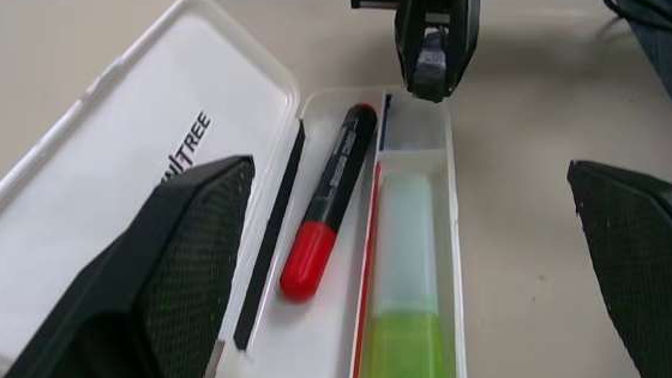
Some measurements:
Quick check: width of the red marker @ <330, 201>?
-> 0.7 in
